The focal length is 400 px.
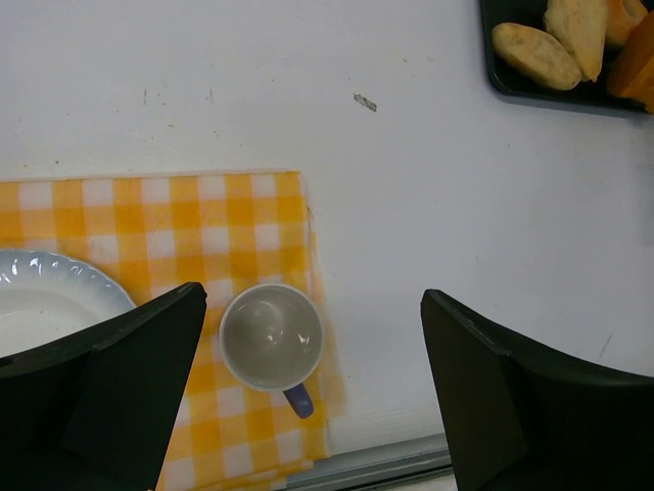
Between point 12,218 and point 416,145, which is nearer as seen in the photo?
point 12,218

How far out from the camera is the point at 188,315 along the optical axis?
0.135 meters

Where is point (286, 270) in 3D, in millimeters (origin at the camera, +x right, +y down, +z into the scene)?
(-40, 21, 401)

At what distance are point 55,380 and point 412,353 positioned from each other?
410 millimetres

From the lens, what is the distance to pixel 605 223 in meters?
0.555

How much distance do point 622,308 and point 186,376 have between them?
611mm

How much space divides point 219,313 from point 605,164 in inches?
22.29

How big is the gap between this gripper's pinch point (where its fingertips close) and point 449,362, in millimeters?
56

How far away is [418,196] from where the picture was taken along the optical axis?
47.1 centimetres

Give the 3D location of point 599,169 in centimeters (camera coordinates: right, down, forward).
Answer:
(38.7, -11.4, 56.5)

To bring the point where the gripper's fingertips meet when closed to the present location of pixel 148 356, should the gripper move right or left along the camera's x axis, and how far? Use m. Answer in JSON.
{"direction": "left", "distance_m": 0.041}

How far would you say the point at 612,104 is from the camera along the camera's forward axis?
1.853 ft

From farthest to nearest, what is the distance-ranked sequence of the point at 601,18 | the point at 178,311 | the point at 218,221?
the point at 601,18 → the point at 218,221 → the point at 178,311

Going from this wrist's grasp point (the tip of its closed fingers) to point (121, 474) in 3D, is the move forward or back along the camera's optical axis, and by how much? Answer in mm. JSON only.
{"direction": "back", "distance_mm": 57}

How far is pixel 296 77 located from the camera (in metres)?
0.444

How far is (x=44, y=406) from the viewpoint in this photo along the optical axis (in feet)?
0.221

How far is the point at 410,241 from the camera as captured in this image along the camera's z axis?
46.0 centimetres

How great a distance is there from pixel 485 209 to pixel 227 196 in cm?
31.4

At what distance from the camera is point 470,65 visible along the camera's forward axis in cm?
51.8

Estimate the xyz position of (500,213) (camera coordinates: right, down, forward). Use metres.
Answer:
(0.218, -0.045, 0.503)

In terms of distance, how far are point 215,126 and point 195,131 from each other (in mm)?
20

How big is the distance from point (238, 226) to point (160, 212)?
0.071 metres

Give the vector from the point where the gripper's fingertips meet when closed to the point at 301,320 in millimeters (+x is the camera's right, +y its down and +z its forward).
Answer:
(-15, 43, 188)

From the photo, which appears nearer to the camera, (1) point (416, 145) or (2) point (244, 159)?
(2) point (244, 159)

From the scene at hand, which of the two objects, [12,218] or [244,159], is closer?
[12,218]

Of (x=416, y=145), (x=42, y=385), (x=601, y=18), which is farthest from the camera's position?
(x=601, y=18)

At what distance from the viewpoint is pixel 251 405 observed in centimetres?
37.9
